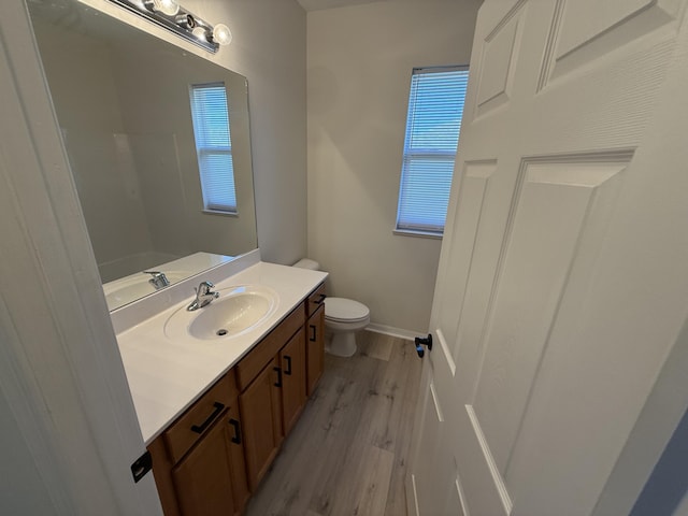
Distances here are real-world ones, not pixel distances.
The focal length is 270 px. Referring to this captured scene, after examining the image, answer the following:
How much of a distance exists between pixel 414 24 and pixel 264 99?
3.67 ft

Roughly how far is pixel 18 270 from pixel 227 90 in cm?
144

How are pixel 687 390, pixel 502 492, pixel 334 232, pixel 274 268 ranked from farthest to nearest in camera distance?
pixel 334 232, pixel 274 268, pixel 502 492, pixel 687 390

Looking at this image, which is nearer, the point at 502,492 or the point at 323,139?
the point at 502,492

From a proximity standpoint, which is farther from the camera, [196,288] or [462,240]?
[196,288]

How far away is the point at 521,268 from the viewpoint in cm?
49

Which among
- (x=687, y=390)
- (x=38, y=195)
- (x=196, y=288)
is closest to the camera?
(x=687, y=390)

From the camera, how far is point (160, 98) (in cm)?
114

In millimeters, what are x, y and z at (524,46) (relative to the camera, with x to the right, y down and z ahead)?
(349, -410, 520)

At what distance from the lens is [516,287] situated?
0.50m

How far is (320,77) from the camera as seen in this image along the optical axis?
6.77 feet

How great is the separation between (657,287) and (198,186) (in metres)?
1.57

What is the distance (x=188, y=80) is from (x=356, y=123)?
119cm

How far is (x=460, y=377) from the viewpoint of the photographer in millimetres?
726

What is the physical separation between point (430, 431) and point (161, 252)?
4.41 ft

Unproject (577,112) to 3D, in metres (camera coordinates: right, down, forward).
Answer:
(0.32, -0.20, 0.37)

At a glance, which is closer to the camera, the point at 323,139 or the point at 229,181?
the point at 229,181

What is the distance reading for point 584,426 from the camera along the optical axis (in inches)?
12.8

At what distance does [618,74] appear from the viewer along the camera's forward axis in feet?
1.02

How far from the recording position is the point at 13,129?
278 millimetres

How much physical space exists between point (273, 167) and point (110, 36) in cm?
99

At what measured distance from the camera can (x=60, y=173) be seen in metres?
0.32

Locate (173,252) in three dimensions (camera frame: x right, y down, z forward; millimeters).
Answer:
(-814, -28, 1279)
